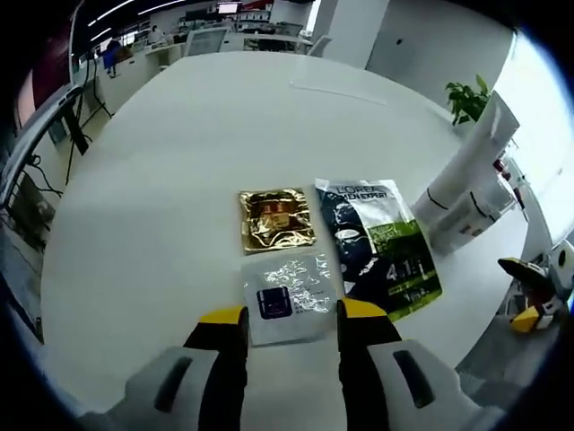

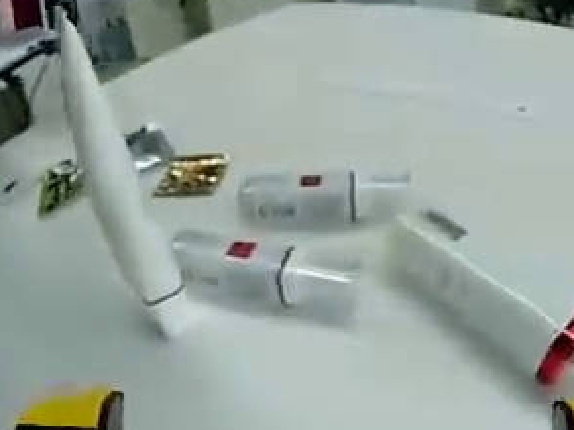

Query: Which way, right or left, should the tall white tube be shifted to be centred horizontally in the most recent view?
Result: Right
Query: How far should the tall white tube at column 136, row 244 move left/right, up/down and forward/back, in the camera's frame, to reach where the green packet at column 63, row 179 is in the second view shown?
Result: Left by 20.0cm, up by 5.2cm and forward by 21.4cm
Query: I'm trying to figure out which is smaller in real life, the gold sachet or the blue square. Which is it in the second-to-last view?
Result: The blue square
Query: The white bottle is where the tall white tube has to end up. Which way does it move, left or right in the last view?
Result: Right
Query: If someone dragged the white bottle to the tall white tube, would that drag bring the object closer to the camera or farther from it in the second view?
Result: Closer
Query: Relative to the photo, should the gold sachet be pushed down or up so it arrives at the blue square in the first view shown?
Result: Down
